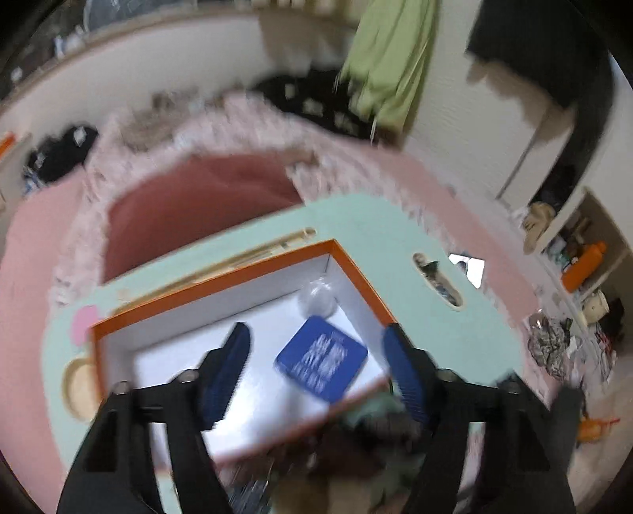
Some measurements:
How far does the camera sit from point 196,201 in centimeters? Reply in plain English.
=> 29.1 centimeters, roughly.
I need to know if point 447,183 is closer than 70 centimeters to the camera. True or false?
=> False.
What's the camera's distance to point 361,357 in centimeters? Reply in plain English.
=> Depth: 20.7 centimeters.
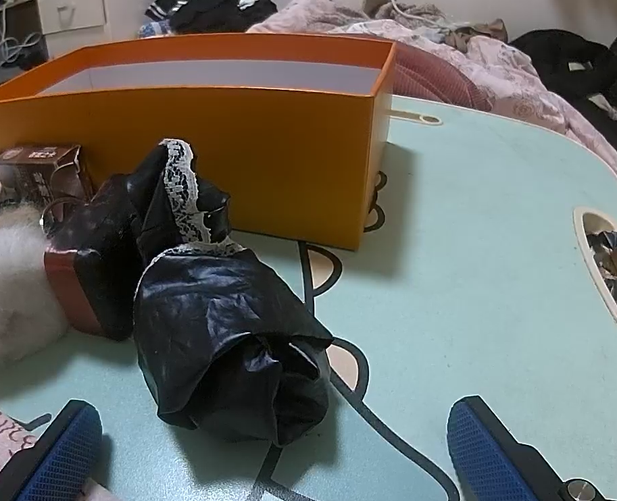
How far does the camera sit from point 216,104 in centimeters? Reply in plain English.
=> 14.5 centimeters, roughly.
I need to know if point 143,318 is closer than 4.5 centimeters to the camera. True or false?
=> False.
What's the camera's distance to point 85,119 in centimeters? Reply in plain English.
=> Depth: 15.9 centimeters.
